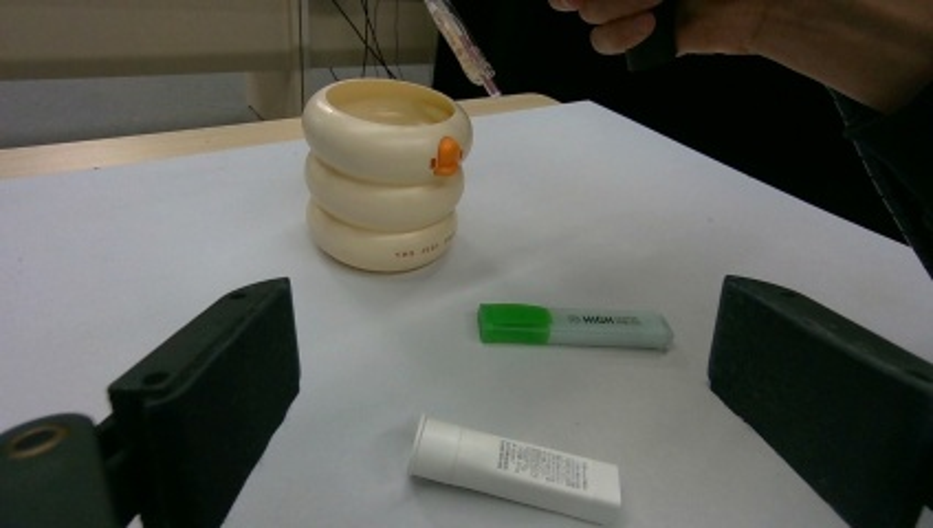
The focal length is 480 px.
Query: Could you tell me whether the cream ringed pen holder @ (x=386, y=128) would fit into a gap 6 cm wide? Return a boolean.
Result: False
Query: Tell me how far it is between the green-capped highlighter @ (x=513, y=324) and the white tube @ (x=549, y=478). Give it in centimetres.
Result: roughly 9.8 cm
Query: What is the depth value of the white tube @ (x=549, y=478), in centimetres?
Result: Its depth is about 19.5 cm.
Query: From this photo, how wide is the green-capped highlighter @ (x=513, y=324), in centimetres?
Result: Maybe 2.2 cm.
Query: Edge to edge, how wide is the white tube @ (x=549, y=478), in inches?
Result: Close to 0.9 in.
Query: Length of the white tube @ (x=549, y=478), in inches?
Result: 3.4 in.
